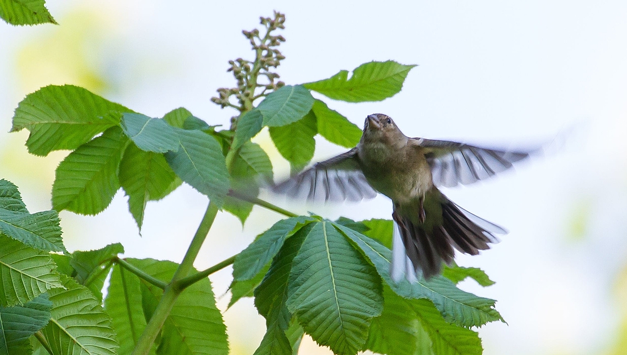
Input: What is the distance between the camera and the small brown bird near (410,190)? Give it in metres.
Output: 0.849m
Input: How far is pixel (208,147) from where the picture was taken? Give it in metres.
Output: 0.701m
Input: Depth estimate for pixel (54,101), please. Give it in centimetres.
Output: 73.1cm
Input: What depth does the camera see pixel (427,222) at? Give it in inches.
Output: 33.6in
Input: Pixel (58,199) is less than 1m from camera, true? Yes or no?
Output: yes
